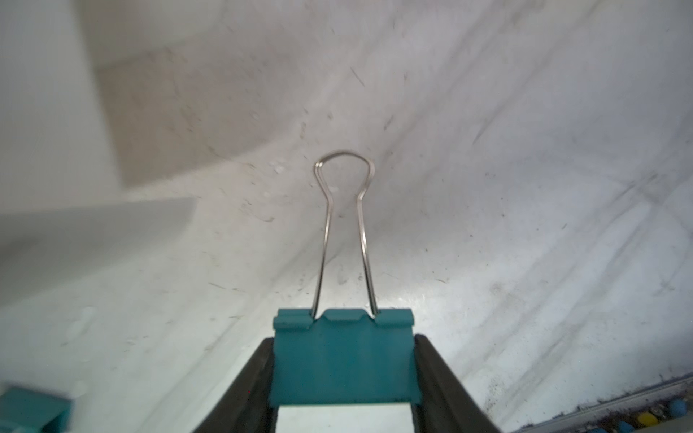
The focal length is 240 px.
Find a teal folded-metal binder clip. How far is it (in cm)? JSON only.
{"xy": [345, 357], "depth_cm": 8.3}
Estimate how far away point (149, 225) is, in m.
0.169
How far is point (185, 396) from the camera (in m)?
0.173
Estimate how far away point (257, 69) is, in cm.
15.8
